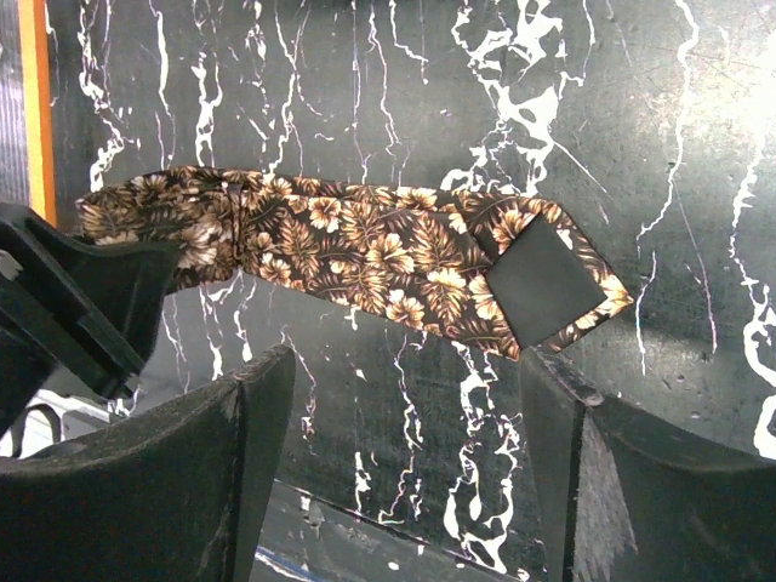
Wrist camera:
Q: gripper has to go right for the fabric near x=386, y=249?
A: Nope
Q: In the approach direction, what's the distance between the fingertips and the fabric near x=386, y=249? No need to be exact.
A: About 11 centimetres
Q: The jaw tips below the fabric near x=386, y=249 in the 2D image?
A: Yep
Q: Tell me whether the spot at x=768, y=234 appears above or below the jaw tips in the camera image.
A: Above
